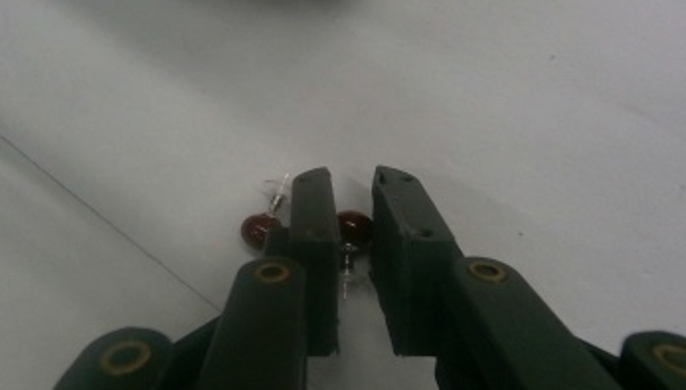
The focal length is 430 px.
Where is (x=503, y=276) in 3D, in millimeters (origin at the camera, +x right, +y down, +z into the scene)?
(25, 13, 69)

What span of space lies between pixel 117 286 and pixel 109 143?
4.0 cm

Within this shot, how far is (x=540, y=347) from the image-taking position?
5.5 centimetres

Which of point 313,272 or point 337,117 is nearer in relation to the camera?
point 313,272

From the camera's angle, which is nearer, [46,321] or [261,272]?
[261,272]

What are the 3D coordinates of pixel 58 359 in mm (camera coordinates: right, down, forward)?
(-71, 41, 104)

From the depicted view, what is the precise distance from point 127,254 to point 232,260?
0.03m

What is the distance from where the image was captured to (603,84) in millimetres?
128

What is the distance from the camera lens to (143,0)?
5.08 inches

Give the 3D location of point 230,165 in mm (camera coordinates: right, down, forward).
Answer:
(-31, -8, 117)

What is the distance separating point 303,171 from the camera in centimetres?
11.8

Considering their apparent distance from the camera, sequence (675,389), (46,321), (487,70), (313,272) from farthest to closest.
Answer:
1. (487,70)
2. (46,321)
3. (313,272)
4. (675,389)

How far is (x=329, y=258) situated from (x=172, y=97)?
77mm

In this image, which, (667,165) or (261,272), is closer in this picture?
(261,272)

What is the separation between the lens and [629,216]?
0.12 metres

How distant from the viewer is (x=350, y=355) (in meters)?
0.11

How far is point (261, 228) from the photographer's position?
0.289 feet

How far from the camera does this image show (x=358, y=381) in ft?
0.35

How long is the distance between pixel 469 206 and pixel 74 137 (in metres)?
0.11

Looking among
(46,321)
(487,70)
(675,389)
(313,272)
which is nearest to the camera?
(675,389)

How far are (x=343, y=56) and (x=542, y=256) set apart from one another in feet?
0.26

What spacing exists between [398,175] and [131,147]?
0.08 m

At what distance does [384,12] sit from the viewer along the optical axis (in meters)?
0.13
